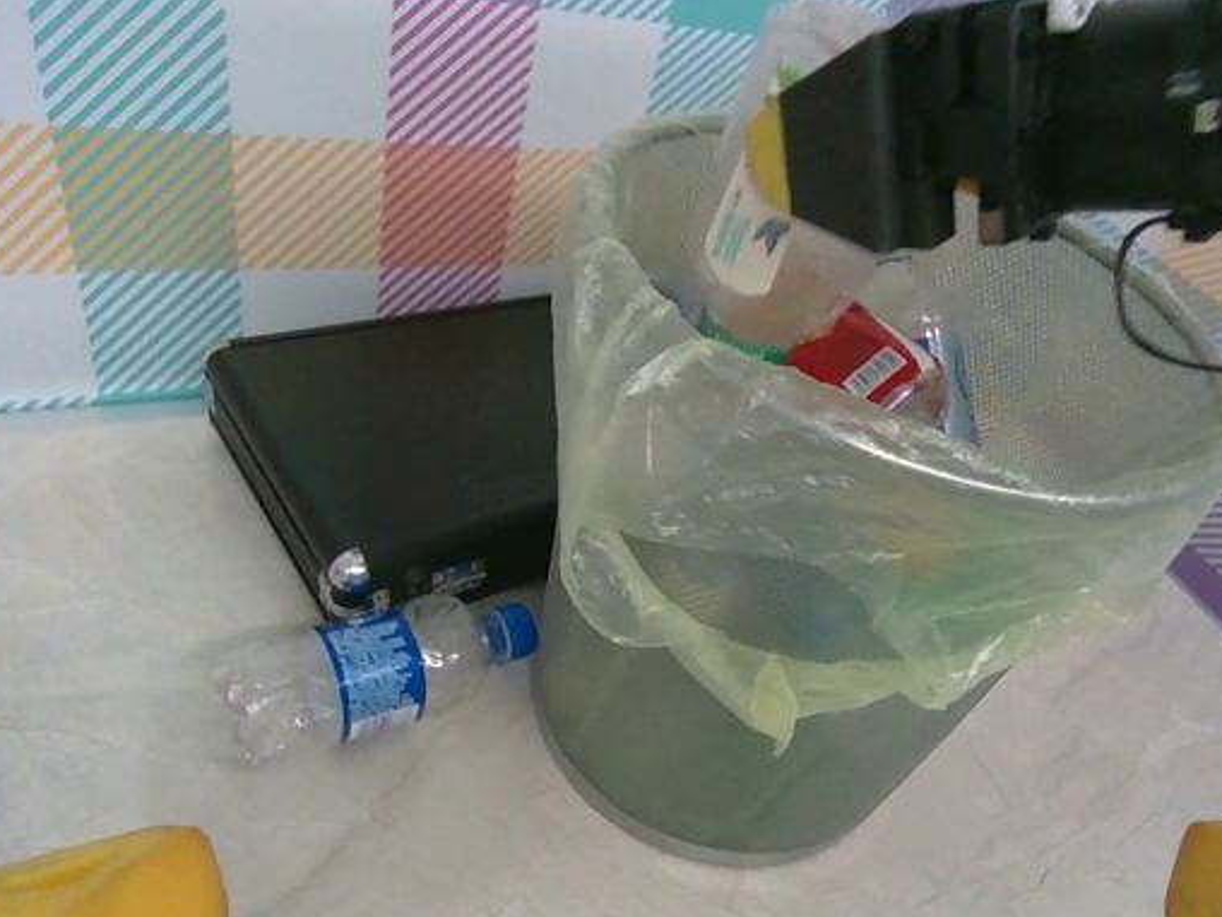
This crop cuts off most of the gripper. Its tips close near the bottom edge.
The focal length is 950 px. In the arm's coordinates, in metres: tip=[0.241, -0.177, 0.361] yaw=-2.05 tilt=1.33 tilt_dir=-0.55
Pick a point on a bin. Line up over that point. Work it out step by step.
Bin: at (893, 687)
Going straight down, the gripper lands: below the picture
Offset right in the picture ~ 0.115 m
Offset up in the picture ~ 0.163 m
Picture right, in the arm's axes = (cos(yaw), sin(yaw)) = (cos(-2.05), sin(-2.05)) = (-0.461, -0.887)
Picture up, in the arm's axes = (-sin(yaw), cos(yaw)) = (0.887, -0.461)
Move = offset right * picture right + offset up * picture up = 0.115 * (-0.461, -0.887) + 0.163 * (0.887, -0.461) = (0.092, -0.177) m
Goal = tip + move = (0.241, -0.177) + (0.092, -0.177) = (0.333, -0.354) m
Distance to move = sqrt(0.092**2 + (-0.177)**2) = 0.199 m
Lined up to begin with (within 0.02 m)? 0.199 >= 0.02, so no
